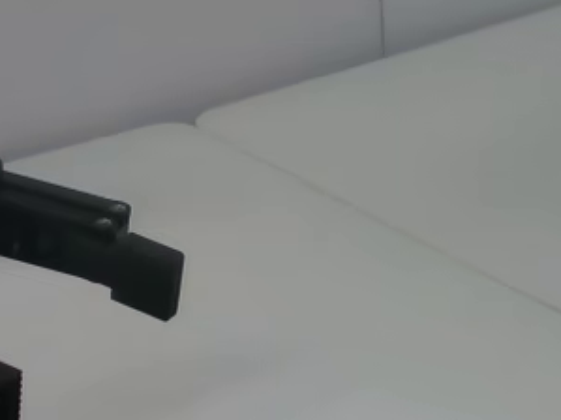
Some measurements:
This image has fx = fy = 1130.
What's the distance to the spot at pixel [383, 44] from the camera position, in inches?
40.6
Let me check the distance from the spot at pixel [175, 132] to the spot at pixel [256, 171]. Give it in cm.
11.4
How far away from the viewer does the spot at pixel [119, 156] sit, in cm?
83.5
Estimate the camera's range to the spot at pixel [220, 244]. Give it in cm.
67.7
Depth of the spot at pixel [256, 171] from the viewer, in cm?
78.1
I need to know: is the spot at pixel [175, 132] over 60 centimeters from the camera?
Yes
